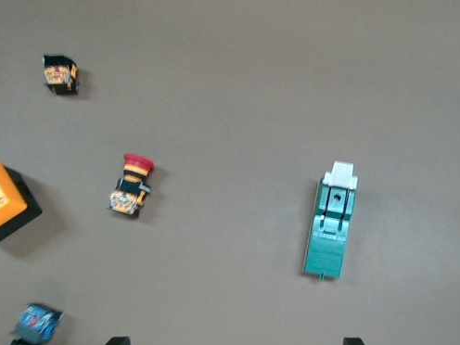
How long is the load switch at pixel (331, 228) in reality? Roughly is fine.
around 14 cm
Report the depth value at the load switch at pixel (331, 228). Roughly is fine.
around 43 cm
How wide must the gripper open to fit around the load switch at pixel (331, 228)? Roughly is fine.
around 4 cm
